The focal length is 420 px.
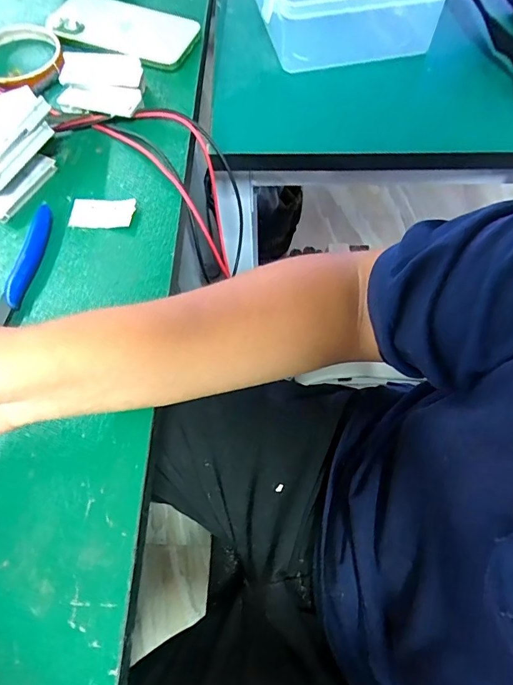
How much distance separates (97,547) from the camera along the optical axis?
244 millimetres

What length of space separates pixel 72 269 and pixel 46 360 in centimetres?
14.4

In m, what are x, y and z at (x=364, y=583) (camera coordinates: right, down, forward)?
(0.095, 0.213, 0.339)

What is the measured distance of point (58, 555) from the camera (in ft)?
0.80

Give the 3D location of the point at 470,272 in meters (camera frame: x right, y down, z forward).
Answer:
(0.127, -0.040, 0.246)

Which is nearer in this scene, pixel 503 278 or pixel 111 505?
pixel 503 278

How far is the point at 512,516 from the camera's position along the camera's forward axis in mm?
214

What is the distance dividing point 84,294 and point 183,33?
30.7 centimetres

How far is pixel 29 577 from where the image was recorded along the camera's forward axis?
0.24 m

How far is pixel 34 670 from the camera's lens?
0.21m

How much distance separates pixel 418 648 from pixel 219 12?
0.66 m

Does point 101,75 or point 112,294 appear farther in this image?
point 101,75

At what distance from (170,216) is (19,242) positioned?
0.12 meters

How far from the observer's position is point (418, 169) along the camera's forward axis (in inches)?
16.82

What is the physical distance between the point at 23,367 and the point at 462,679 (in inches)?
12.36

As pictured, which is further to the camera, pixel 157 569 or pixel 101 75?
pixel 157 569

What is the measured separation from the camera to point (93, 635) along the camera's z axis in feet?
0.73

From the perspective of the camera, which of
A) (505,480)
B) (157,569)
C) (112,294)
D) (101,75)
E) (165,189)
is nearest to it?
(505,480)

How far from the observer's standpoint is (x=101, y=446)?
274 mm

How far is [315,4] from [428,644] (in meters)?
0.56

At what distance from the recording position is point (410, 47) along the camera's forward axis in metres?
0.54

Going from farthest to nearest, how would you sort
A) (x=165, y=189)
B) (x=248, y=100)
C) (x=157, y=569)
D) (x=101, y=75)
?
1. (x=157, y=569)
2. (x=248, y=100)
3. (x=101, y=75)
4. (x=165, y=189)

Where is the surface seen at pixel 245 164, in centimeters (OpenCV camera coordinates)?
(-0.9, -16.6, 42.3)
